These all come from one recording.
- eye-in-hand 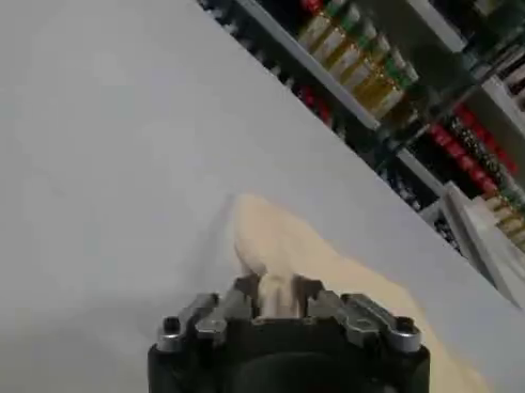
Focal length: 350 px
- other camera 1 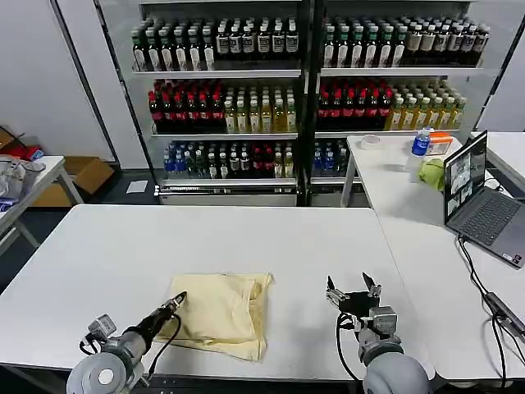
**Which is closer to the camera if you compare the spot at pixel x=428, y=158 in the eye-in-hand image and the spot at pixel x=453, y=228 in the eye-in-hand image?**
The spot at pixel x=453, y=228 in the eye-in-hand image

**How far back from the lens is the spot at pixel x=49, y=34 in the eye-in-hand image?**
About 0.24 metres

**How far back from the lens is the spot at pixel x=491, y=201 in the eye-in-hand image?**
About 1.43 metres

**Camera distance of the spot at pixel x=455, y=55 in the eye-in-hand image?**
About 1.20 metres

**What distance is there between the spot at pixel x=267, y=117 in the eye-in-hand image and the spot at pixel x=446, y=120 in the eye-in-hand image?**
About 1.10 metres

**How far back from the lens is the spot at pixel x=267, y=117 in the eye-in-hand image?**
About 0.43 metres

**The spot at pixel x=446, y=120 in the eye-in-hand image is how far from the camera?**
About 1.29 metres

